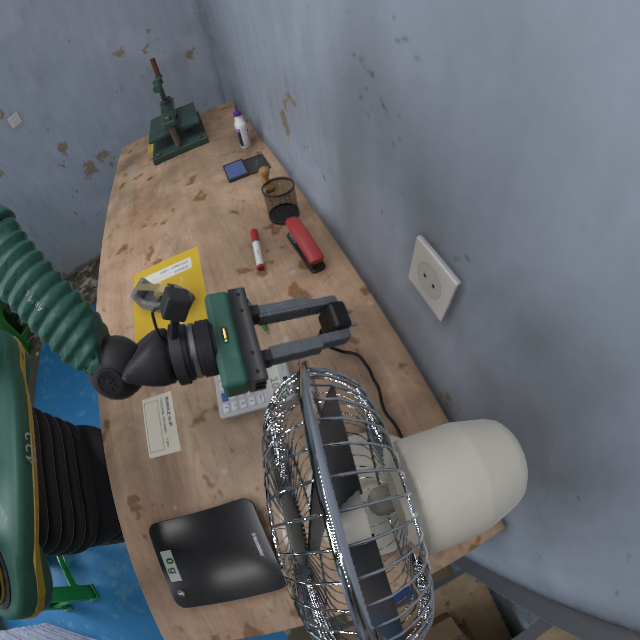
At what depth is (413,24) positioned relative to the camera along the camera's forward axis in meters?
0.180

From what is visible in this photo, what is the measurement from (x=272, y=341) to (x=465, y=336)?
36.8 cm

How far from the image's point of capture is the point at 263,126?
3.077 feet

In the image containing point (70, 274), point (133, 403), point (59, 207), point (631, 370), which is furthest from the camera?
point (70, 274)

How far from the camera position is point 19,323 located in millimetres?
1868

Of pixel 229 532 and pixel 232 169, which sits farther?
pixel 232 169

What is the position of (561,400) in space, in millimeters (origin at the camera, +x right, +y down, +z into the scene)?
(222, 74, 220)

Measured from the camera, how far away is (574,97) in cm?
10.6

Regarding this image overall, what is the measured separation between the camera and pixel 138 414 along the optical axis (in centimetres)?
54.5

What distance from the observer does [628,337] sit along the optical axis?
13.6cm

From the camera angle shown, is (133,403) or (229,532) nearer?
(229,532)

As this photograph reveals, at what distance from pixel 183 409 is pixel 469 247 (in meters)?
0.548

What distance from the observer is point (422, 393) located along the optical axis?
52.2 cm

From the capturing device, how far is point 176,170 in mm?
1006

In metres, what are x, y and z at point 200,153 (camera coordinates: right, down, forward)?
(-0.473, -0.659, 1.050)

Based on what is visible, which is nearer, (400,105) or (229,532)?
(400,105)

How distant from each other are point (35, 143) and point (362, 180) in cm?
217.8

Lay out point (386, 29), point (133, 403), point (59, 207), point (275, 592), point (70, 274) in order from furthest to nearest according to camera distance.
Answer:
point (70, 274)
point (59, 207)
point (133, 403)
point (275, 592)
point (386, 29)

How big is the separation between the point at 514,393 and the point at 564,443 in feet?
0.273

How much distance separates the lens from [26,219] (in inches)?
57.71

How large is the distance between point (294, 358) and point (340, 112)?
367 millimetres

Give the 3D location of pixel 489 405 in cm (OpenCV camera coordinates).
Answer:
(21.9, 11.1, 35.2)

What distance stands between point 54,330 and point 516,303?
0.442m
